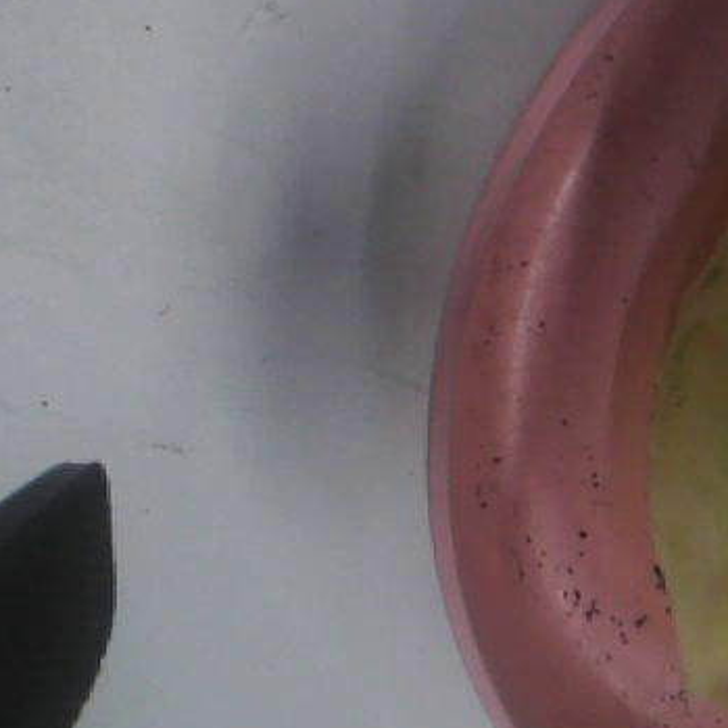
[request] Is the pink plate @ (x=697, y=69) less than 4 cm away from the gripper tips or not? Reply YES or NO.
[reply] NO
